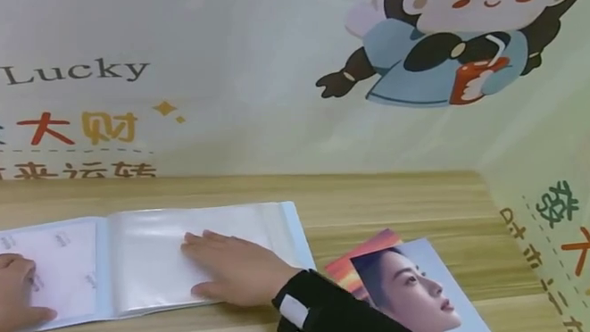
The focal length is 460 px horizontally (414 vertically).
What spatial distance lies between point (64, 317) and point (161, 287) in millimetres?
106

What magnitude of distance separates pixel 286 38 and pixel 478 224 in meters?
0.445

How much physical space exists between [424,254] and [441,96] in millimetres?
244

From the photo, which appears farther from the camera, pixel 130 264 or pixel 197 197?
pixel 197 197

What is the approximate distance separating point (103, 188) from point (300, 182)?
0.280 metres

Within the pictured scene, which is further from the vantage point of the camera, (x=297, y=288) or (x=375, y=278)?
(x=375, y=278)

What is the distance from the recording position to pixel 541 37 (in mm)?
539

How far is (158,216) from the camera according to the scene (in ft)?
1.927

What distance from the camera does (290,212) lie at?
0.648 m

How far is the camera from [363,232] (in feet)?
2.139

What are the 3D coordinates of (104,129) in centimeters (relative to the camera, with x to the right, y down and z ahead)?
(-23.0, -4.8, 55.3)

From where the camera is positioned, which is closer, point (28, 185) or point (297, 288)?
point (297, 288)

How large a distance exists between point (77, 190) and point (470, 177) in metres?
0.606

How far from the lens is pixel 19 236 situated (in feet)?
1.811

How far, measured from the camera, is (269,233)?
614 mm

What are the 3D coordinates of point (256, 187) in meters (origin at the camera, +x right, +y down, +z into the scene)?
(-0.057, 0.035, 0.678)

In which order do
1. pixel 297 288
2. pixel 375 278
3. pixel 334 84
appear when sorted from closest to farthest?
pixel 297 288, pixel 334 84, pixel 375 278

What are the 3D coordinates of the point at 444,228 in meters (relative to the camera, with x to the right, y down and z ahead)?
(0.221, 0.104, 0.685)

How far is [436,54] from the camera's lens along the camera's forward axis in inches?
20.62

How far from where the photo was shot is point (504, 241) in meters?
0.690

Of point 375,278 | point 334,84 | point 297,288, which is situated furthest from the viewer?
point 375,278

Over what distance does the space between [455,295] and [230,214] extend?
32.2cm

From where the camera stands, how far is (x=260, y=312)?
54.3cm
